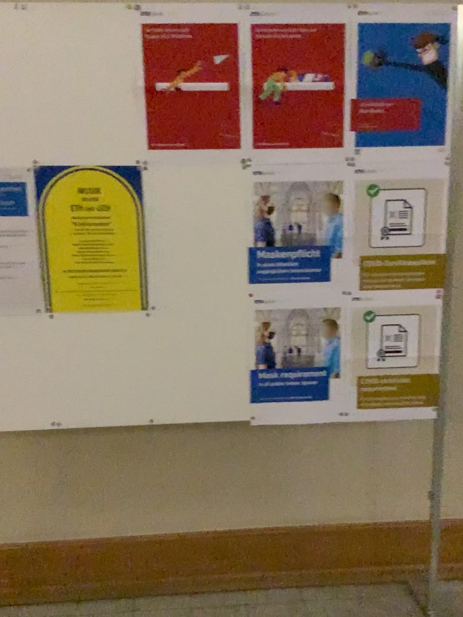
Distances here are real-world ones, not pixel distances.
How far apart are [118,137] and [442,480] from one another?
166 cm

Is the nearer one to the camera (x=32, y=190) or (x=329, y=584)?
(x=32, y=190)

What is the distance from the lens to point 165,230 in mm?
2059

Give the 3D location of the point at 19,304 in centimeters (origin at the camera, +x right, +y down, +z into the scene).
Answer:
(-62, -1, 207)

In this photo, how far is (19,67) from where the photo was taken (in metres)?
1.95

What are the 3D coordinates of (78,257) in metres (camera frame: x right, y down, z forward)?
(-0.44, -0.15, 2.06)

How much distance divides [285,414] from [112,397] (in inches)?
21.1

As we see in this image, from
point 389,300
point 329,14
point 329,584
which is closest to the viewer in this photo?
point 329,14

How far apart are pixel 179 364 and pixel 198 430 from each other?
426mm

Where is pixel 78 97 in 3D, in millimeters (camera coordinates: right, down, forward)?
(-418, -579, 1973)

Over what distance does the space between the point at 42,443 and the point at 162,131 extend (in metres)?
1.17

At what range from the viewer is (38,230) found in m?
2.04

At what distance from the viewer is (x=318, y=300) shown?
212 cm

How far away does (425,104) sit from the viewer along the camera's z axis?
203 centimetres

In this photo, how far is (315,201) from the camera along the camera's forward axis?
6.77 ft

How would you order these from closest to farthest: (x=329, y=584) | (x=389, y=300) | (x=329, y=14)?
1. (x=329, y=14)
2. (x=389, y=300)
3. (x=329, y=584)

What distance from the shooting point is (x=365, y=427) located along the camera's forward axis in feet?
8.10

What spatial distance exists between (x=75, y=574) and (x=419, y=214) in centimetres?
171

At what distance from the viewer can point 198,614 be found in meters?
2.39

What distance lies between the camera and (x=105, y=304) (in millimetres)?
2089

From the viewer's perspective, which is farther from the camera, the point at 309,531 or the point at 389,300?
the point at 309,531

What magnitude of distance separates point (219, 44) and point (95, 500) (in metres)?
1.57
